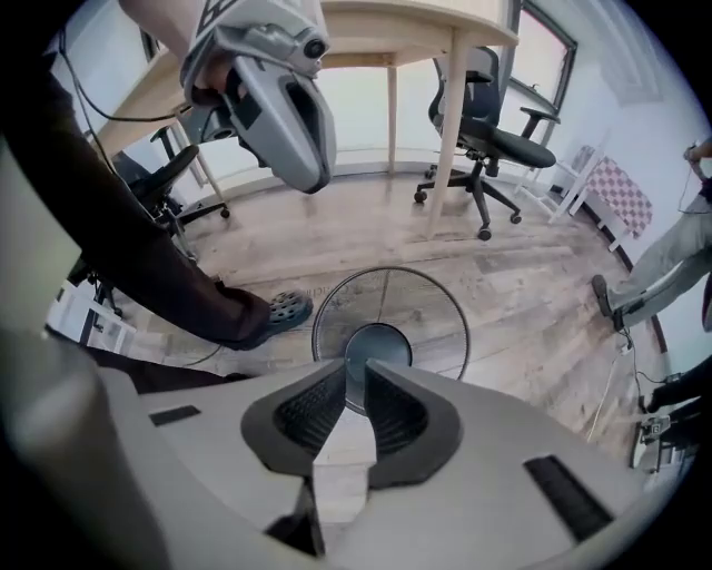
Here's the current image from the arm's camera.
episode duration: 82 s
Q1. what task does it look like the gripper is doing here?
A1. probably dropping something in the bin

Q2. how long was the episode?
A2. The episode lasted 82 s.

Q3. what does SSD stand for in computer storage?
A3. solid-state drive

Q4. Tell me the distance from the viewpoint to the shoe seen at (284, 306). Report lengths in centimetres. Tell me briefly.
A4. The camera is 46.2 cm from the shoe seen at (284, 306).

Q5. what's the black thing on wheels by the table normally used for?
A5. It's an office chair, used for sitting at a desk.

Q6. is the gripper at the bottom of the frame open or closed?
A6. It's nearly closed, with just a narrow gap between the fingertips.

